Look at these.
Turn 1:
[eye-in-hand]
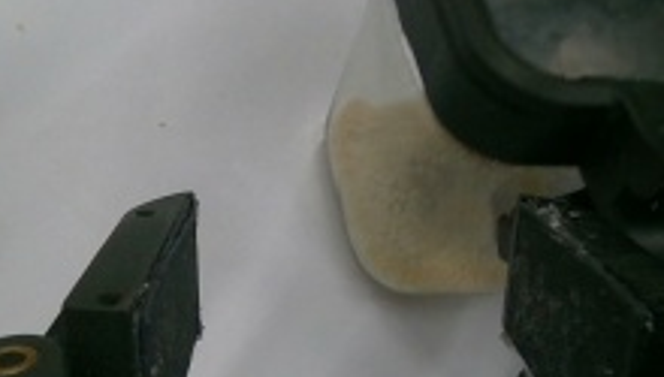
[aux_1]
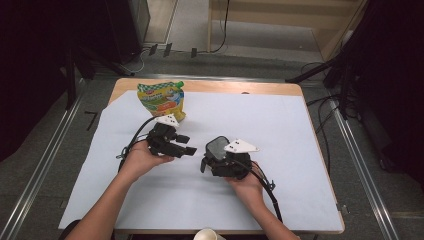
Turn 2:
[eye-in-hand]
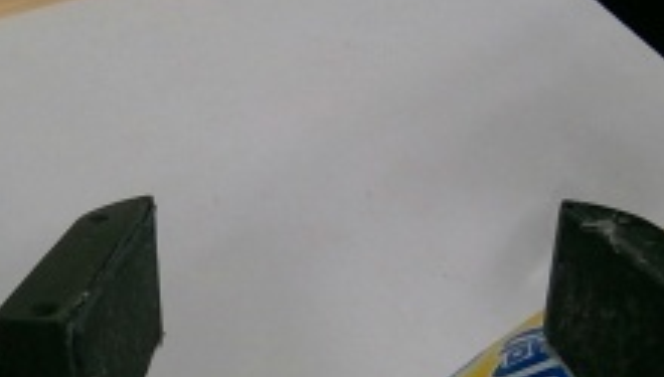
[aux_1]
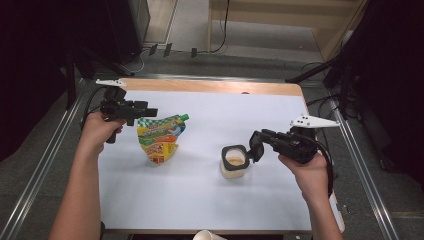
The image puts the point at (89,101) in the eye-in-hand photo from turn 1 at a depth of 200mm.
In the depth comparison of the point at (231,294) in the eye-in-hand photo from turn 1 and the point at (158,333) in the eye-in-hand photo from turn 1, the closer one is the point at (158,333) in the eye-in-hand photo from turn 1.
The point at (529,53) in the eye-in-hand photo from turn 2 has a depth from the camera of 490mm.
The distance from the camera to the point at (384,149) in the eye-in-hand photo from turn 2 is 361mm.
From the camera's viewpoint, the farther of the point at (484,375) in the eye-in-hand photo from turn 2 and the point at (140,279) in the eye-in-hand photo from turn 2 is the point at (484,375) in the eye-in-hand photo from turn 2.
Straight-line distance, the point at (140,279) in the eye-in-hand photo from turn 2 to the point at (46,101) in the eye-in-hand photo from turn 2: 222mm.
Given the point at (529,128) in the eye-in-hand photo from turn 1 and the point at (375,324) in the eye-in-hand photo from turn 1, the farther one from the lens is the point at (375,324) in the eye-in-hand photo from turn 1.
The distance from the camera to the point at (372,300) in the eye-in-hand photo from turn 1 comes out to 196mm.
